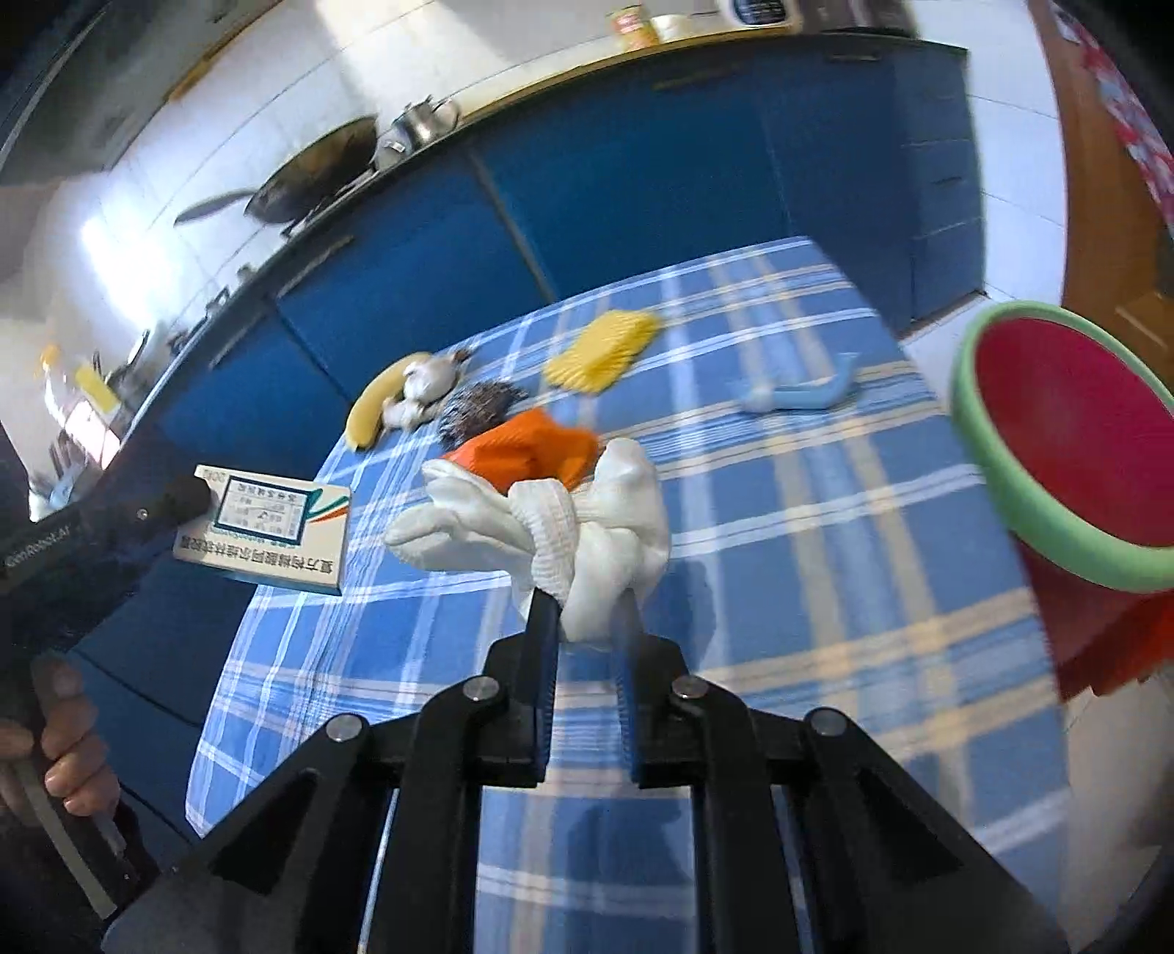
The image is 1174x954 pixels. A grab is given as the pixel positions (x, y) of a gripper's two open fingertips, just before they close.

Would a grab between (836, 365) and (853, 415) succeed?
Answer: Yes

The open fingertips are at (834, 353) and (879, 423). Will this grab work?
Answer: Yes

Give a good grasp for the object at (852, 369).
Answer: [[798, 369], [803, 437]]

